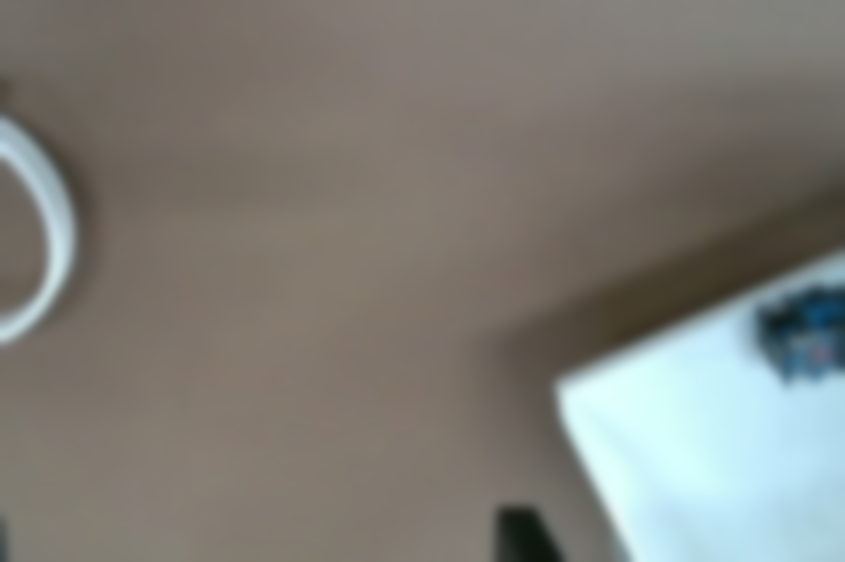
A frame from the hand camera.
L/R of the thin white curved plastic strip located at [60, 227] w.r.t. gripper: Left
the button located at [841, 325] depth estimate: 42cm
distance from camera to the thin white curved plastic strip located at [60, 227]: 48cm
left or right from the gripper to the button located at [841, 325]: Right
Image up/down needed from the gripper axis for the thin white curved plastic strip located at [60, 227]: Up
